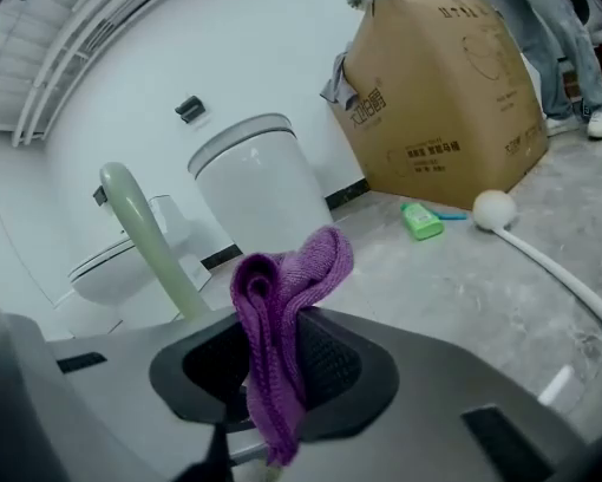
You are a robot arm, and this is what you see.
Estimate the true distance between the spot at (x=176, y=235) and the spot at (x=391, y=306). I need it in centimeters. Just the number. 102.7
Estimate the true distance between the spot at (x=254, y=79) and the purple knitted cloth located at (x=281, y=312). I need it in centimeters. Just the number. 132.3
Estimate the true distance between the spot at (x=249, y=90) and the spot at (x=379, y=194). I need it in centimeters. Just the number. 103.8
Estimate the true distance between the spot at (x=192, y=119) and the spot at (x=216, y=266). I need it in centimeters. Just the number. 107.6
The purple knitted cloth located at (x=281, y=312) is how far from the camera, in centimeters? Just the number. 9.4
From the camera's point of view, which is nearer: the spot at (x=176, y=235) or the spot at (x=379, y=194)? spot at (x=176, y=235)
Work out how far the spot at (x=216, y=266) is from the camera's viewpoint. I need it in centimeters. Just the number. 125.6
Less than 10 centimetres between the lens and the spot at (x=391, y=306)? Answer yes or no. no
